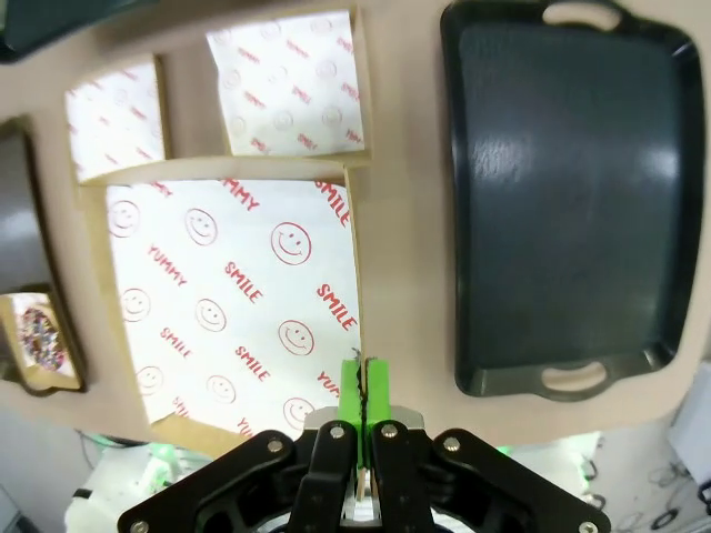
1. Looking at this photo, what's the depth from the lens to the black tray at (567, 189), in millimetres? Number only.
346
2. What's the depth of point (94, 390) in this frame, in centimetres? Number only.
48.7
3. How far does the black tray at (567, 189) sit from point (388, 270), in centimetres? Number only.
19.3
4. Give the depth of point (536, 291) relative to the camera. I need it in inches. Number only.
15.1
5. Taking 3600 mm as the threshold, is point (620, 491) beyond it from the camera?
No.
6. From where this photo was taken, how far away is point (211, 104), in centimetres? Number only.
34.5
